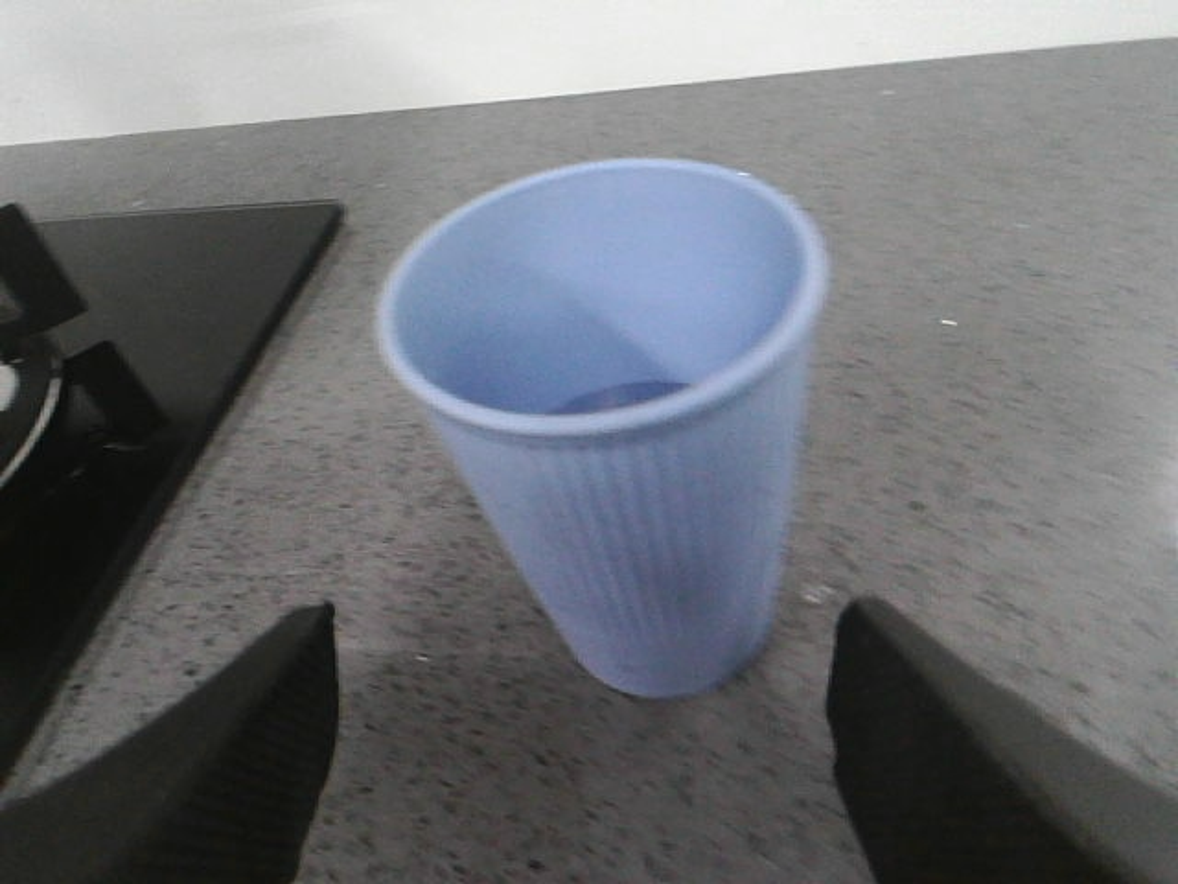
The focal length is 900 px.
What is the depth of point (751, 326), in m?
0.193
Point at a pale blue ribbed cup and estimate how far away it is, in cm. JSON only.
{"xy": [599, 330], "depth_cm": 21.7}
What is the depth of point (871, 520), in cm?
24.9
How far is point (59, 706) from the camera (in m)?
0.249
